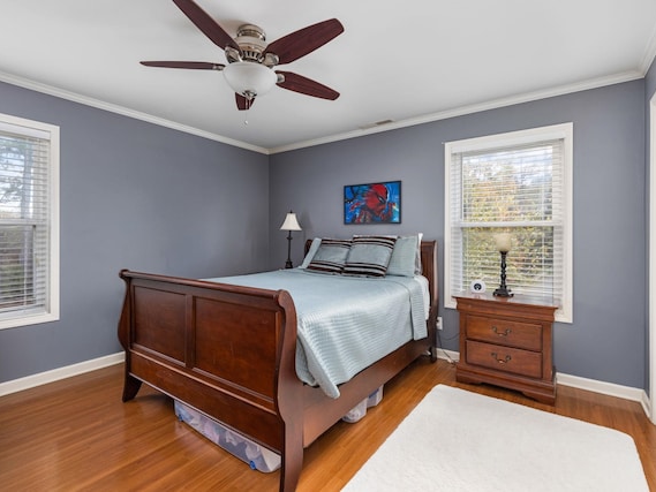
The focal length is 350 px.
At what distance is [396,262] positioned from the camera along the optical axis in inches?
129

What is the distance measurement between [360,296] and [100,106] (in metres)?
2.85

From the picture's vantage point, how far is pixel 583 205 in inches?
112

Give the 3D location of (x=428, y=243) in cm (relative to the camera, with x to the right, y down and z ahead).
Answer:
(96, -2, 344)

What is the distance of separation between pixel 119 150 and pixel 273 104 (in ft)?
4.97

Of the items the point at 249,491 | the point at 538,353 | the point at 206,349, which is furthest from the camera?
the point at 538,353

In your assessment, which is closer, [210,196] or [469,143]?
[469,143]

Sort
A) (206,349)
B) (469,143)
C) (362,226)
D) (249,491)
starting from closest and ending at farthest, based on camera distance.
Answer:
(249,491) → (206,349) → (469,143) → (362,226)

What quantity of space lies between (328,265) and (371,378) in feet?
4.56

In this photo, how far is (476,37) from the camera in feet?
7.17

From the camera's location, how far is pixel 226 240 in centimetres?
427

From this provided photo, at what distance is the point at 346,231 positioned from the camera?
411cm

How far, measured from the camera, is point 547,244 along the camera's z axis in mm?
3057

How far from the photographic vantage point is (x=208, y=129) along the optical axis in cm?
390

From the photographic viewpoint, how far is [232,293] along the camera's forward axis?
177 cm

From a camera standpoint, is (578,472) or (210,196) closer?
(578,472)

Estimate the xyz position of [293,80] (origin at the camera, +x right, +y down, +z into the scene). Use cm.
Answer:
(-21, -99, 210)

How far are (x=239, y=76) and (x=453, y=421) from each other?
2.43 meters

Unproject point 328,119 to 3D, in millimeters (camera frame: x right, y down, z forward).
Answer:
(-9, -1302, 3623)

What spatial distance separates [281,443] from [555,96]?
10.6 feet

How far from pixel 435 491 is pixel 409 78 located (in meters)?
2.64

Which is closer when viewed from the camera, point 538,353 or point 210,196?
point 538,353

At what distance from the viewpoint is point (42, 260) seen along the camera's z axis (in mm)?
2801
